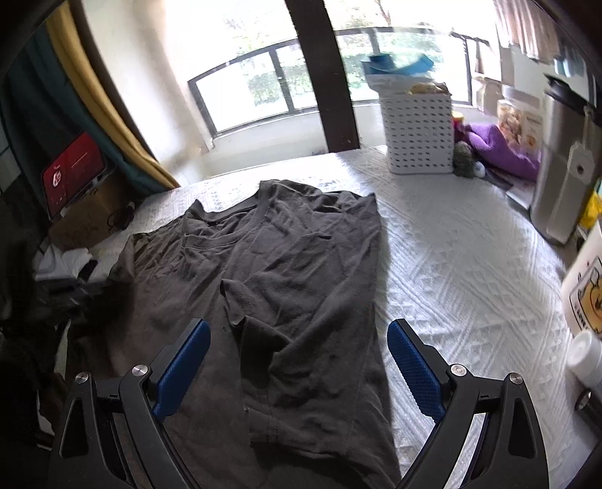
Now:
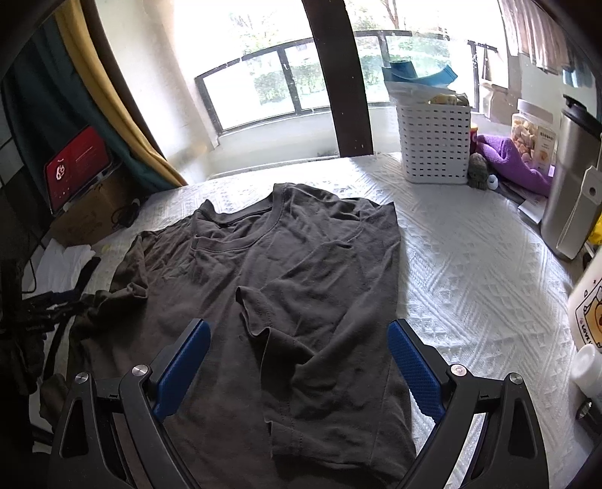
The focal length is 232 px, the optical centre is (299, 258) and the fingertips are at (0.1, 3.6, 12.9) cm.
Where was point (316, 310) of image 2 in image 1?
[295, 300]
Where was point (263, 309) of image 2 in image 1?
[244, 300]
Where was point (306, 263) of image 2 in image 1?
[286, 255]
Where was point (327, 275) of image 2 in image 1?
[306, 266]
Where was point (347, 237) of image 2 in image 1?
[327, 229]
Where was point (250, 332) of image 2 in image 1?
[231, 322]
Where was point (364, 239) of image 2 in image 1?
[344, 230]
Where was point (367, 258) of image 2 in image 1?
[346, 248]
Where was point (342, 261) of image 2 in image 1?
[322, 252]
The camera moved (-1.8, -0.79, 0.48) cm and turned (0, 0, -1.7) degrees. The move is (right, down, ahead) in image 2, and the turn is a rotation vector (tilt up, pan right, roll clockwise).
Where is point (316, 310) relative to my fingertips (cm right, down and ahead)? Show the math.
Same point in image 1: (295, 300)
Lens distortion: small
With the camera's turn undone = (295, 300) rotated by (0, 0, 1.7) degrees = (294, 300)
Shift in x = 294 - 316 = -22 px
Pixels from centre = 294 - 299 = -5 px
Depth = (focal length * move right - pixels from centre * move ahead) / shift = (232 * (-1.8) - (-5) * 0.48) / (-22) = (-417.6 - (-2.4)) / (-22) = -415.2 / (-22) = 18.9 cm
Right of the camera ≈ 1.5 cm
Down from the camera ≈ 4.4 cm
From the fingertips = (right, down, depth) - fingertips = (1.5, 4.4, 18.9) - (0.1, 3.6, 12.9) = (1.4, 0.8, 6.0) cm
Between the fingers? no
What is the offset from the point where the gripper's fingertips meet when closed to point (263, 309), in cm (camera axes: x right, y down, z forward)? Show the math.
Same point in image 1: (244, 300)
Lens distortion: small
With the camera's turn undone = (244, 300) rotated by (0, 0, 1.7) degrees = (243, 298)
Shift in x = 243 - 263 = -20 px
Pixels from centre = 243 - 299 = -56 px
Depth = (focal length * move right - pixels from centre * move ahead) / shift = (232 * (-1.8) - (-56) * 0.48) / (-20) = (-417.6 - (-26.88)) / (-20) = -390.72 / (-20) = 19.5 cm
Right of the camera = (x - centre x) * depth / focal length = (263 - 299) * 19.5 / 232 = -3.0 cm
Down from the camera = (y - centre y) * depth / focal length = (309 - 258) * 19.5 / 232 = 4.3 cm
From the fingertips = (right, down, depth) - fingertips = (-3.0, 4.3, 19.5) - (0.1, 3.6, 12.9) = (-3.1, 0.7, 6.6) cm
Between the fingers? no
